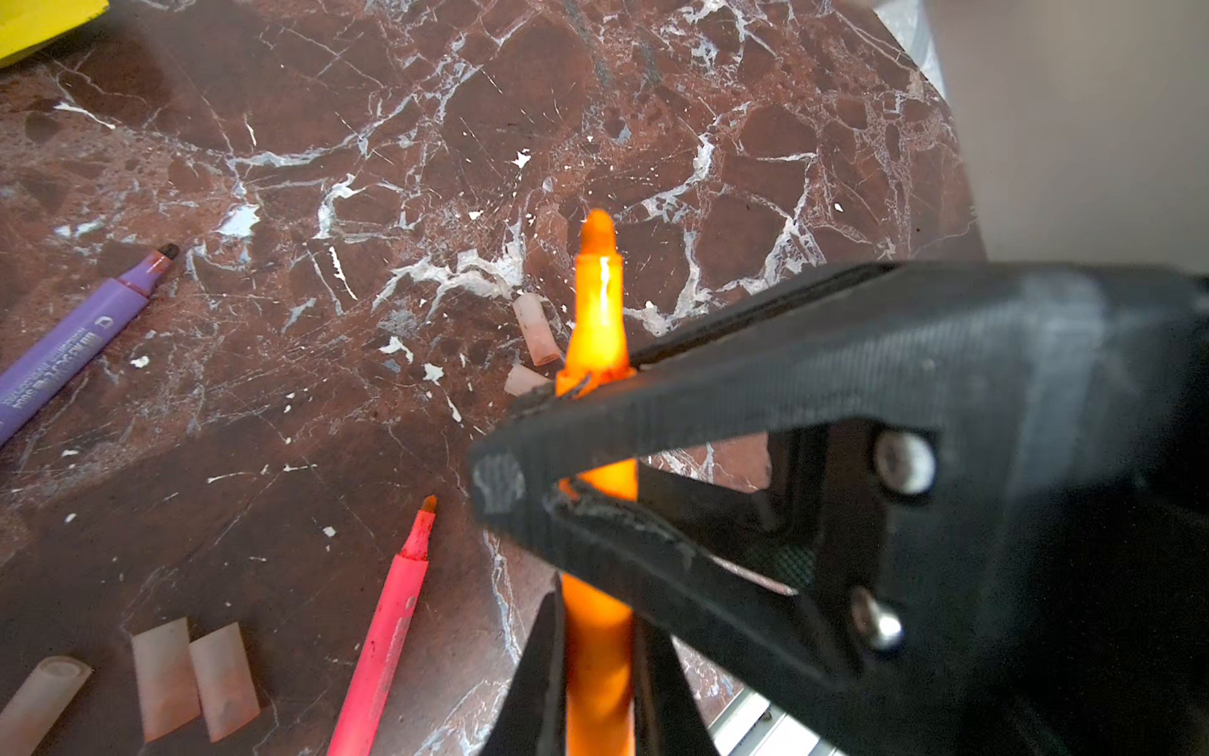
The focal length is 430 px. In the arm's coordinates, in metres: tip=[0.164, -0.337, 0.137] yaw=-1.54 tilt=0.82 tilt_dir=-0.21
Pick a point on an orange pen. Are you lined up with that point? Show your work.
Orange pen: at (597, 315)
Spot straight below the gripper: (599, 621)
Gap right in the image ~ -0.008 m
Gap up in the image ~ 0.053 m
Image right, in the arm's axes = (cos(yaw), sin(yaw)) = (cos(-1.54), sin(-1.54)) = (0.031, -1.000)
Image up, in the arm's axes = (-sin(yaw), cos(yaw)) = (1.000, 0.031)
Move = gap right * image right + gap up * image up = -0.008 * (0.031, -1.000) + 0.053 * (1.000, 0.031) = (0.053, 0.010) m
New position = tip + move = (0.164, -0.337) + (0.053, 0.010) = (0.217, -0.327) m
Length of the move = sqrt(0.053**2 + 0.010**2) = 0.054 m
Lined up (within 0.02 m)? 0.054 >= 0.02, so no
